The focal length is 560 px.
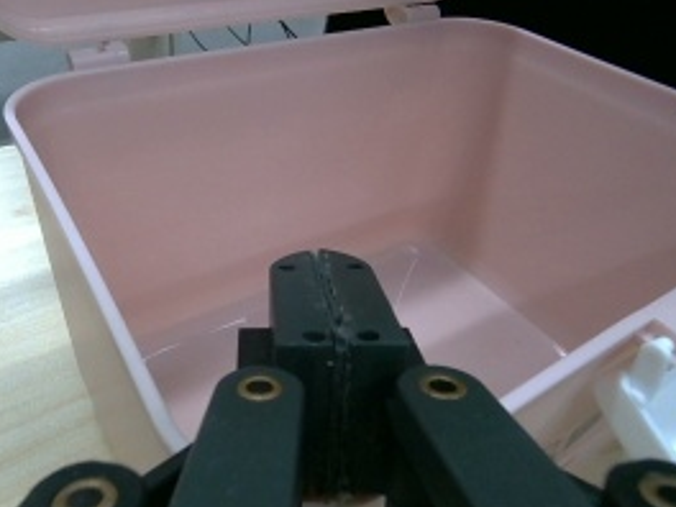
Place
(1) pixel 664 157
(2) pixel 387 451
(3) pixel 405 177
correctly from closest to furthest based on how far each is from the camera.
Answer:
(2) pixel 387 451 < (1) pixel 664 157 < (3) pixel 405 177

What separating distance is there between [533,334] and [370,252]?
0.299 feet

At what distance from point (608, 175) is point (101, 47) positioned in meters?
0.198

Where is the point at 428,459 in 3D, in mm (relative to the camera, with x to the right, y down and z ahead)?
(10, 22, 62)

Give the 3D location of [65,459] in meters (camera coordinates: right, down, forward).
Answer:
(-0.104, 0.079, 0.200)

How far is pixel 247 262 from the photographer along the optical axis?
0.260 meters

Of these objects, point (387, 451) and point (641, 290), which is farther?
point (641, 290)

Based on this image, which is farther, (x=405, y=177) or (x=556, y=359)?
(x=405, y=177)

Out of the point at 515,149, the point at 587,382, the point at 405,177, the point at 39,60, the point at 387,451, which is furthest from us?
the point at 39,60

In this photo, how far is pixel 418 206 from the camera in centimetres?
31.0

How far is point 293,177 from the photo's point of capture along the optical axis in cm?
24.9

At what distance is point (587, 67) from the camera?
0.755 ft

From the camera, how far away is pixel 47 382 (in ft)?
0.733

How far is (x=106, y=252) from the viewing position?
210 millimetres

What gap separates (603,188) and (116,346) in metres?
0.214

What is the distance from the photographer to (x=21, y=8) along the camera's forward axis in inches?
6.59

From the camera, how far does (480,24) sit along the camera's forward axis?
258 millimetres

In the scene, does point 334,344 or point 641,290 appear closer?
point 334,344

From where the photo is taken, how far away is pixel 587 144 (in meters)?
0.237

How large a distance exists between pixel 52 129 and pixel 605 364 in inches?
6.61

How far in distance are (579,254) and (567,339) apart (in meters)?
0.042

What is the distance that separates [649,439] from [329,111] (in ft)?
0.568

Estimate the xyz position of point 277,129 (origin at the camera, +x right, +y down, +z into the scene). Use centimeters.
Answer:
(-2.5, -5.2, 23.0)
